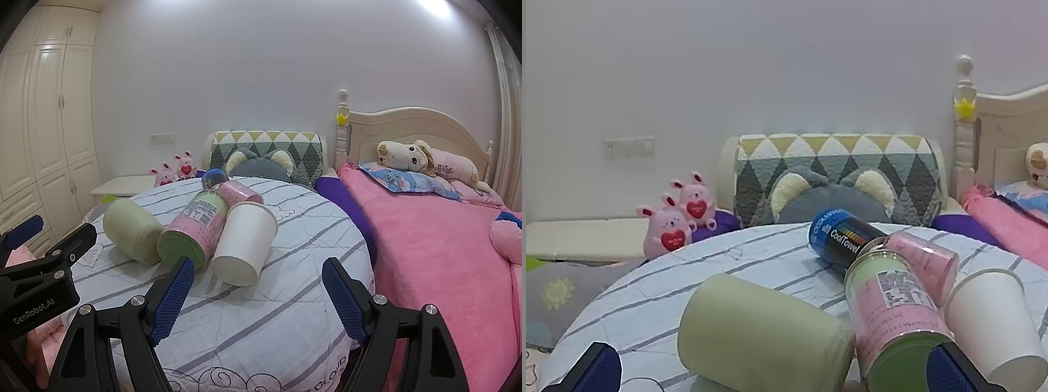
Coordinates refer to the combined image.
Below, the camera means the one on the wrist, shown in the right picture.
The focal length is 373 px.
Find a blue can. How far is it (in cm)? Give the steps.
Pixel: (842, 234)
Endpoints: (817, 256), (858, 218)
Span in the image = sqrt((858 - 817)^2 + (256 - 218)^2) = 56 px
Real span ≈ 6.4 cm
Depth = focal length * real span / span in the image = 373 * 6.4 / 56 = 42.6 cm
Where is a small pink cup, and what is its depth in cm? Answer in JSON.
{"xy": [921, 257], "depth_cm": 32.9}
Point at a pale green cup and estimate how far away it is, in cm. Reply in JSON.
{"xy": [763, 349], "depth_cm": 21.5}
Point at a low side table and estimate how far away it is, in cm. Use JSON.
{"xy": [568, 238], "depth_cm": 132.0}
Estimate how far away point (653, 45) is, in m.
1.230
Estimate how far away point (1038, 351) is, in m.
0.183
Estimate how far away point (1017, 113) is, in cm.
109.1
